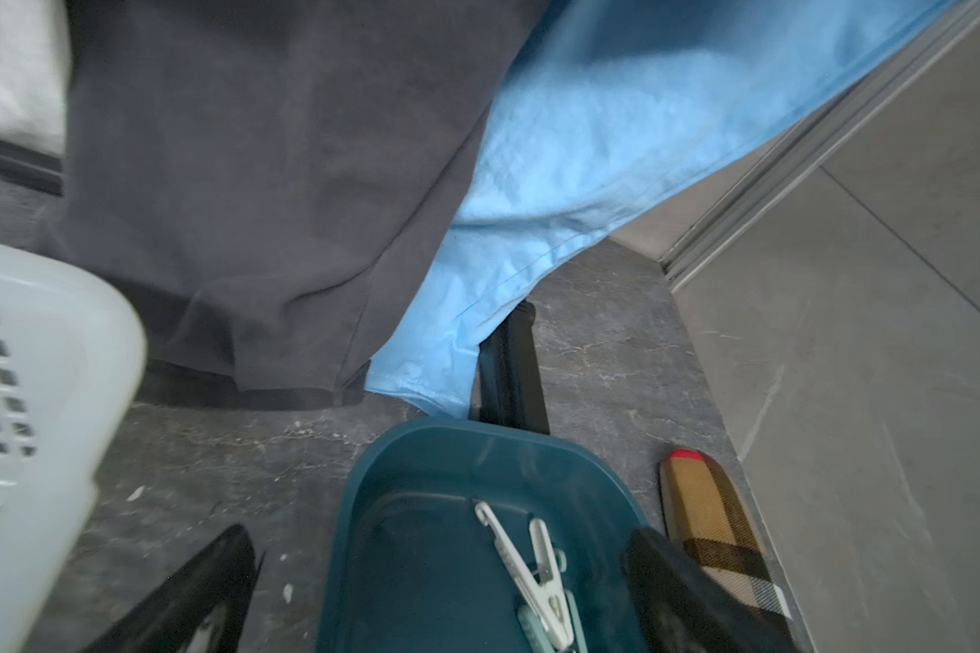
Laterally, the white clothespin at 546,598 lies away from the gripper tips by 2.1 inches right.
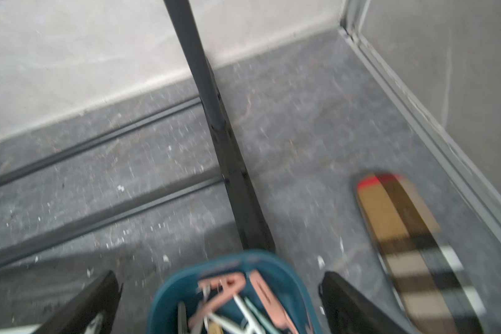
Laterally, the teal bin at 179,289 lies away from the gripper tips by 1.9 inches left.
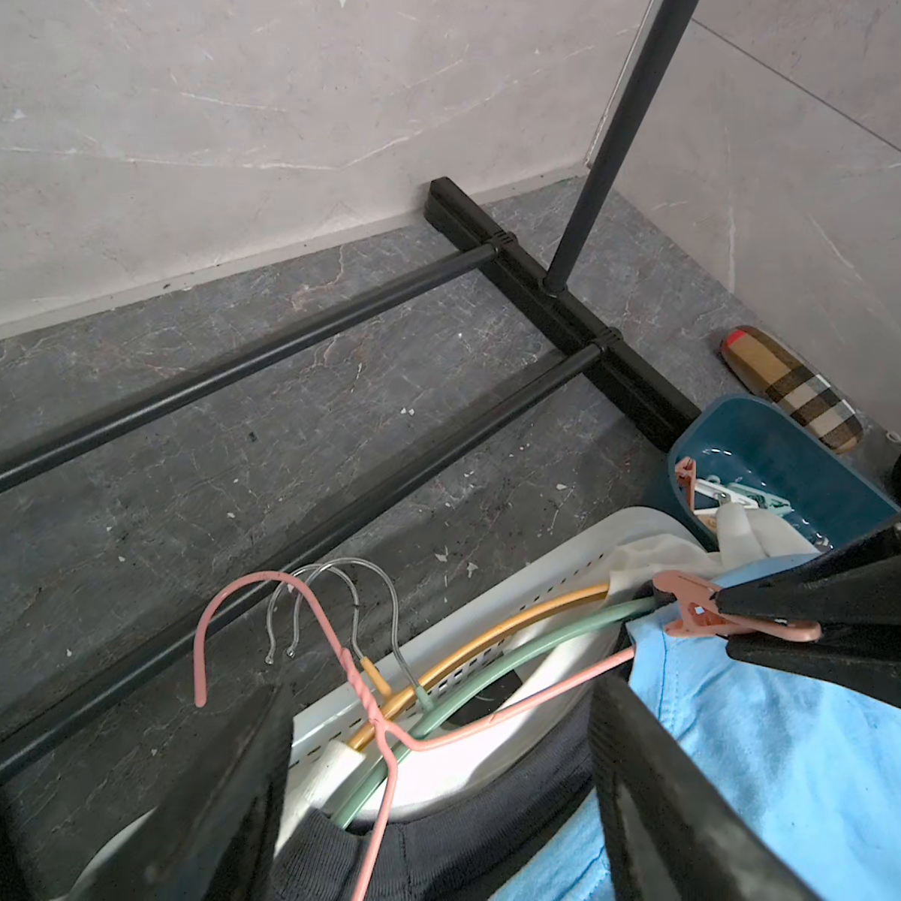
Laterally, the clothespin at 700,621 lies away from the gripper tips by 4.0 inches right.
